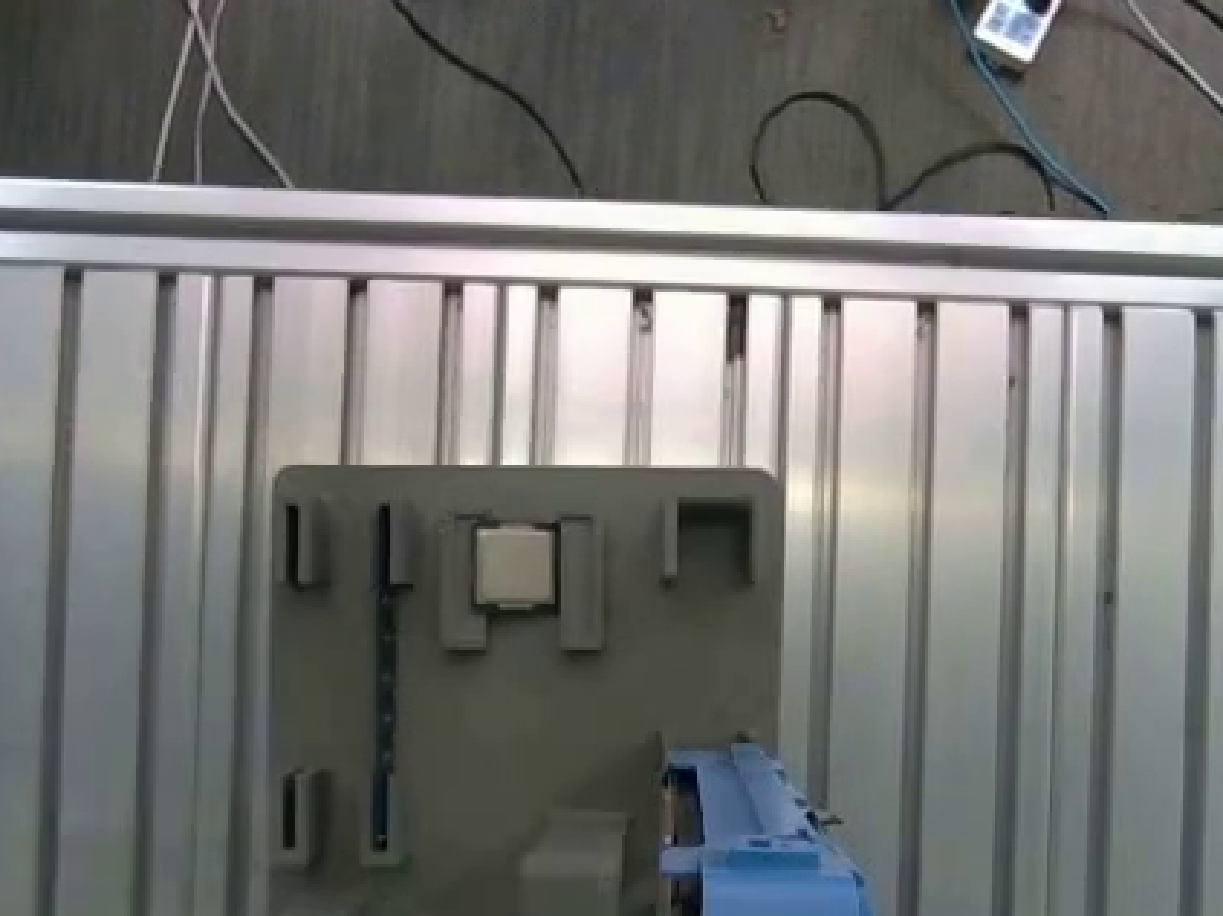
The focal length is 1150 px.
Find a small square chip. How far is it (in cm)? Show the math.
Pixel: (513, 564)
Edges: (516, 524), (516, 611)
Apparent span = 611 - 524 = 87 px
True span ≈ 3.5 cm
Depth = focal length · true span / apparent span = 1150 · 3.5 / 87 = 46.3 cm
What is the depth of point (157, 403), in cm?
48.3
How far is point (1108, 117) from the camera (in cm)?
135.1
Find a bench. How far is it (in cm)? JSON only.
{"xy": [1212, 637], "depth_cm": 48.6}
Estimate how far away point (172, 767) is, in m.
0.477
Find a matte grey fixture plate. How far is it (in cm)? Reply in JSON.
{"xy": [435, 868], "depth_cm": 47.0}
